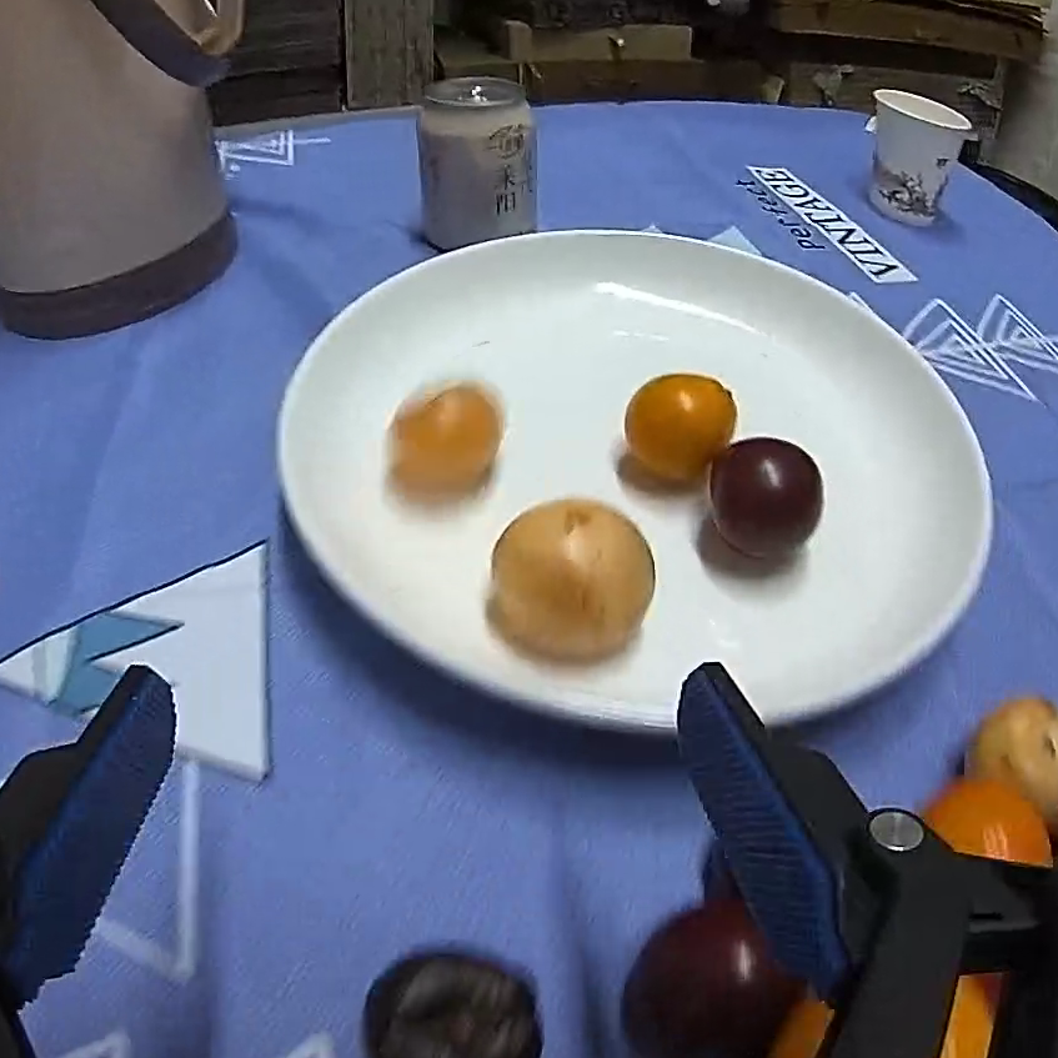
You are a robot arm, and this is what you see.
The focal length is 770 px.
Operator: Cropping in from just one edge, from which edge, bottom or top, would the dark wrinkled fruit at (451, 1026) survive longer than the dark red plum? Answer in JSON.
Robot: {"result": "top"}
Operator: On which side should I place a label so it stays clear of the paper cup, right or left? Answer in JSON.
Robot: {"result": "left"}
Operator: To approach the dark red plum from the side away from the tall beige thermos, do I come in from the right or left, in the camera view? Answer in JSON.
Robot: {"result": "right"}
Operator: If the image is revealed gradually from the bottom up, which of the dark red plum or the paper cup appears last? Answer in JSON.
Robot: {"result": "the paper cup"}
Operator: If the tall beige thermos and the dark wrinkled fruit at (451, 1026) were packed into a tray keeping their left-to-right order from the photo, which end would the tall beige thermos go in, right or left? Answer in JSON.
Robot: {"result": "left"}
Operator: After swapping the paper cup with the tan round fruit at (570, 578), is the paper cup on the right or left side of the tan round fruit at (570, 578), as seen by the camera? Answer in JSON.
Robot: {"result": "left"}
